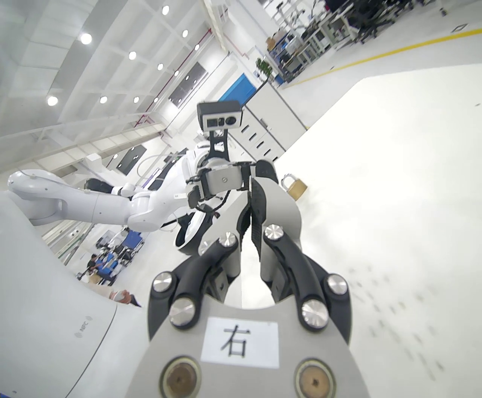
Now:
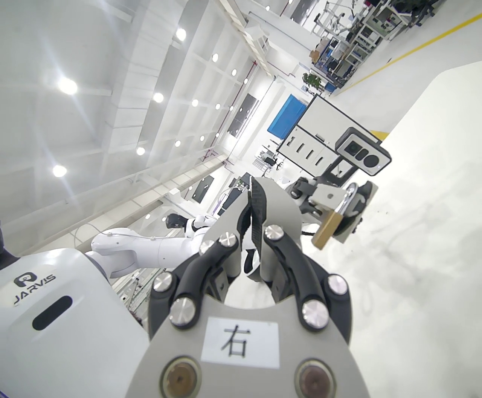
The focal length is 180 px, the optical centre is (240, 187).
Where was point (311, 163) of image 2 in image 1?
[253, 145]
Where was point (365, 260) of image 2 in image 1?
hidden
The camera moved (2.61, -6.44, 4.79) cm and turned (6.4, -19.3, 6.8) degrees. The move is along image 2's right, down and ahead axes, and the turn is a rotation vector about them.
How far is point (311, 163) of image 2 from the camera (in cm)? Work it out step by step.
Same point in image 1: (253, 145)
Lens distortion: small
With the camera's turn undone = (253, 145) rotated by (-6.4, 19.3, -6.8) degrees = (313, 158)
Disparity in y = 158 − 163 = -5 px, too small to triangulate
Estimated depth ≈ 206.1 cm
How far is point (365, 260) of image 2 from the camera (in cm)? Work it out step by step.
Same point in image 1: hidden, so can't triangulate
Estimated depth ≈ 31.1 cm
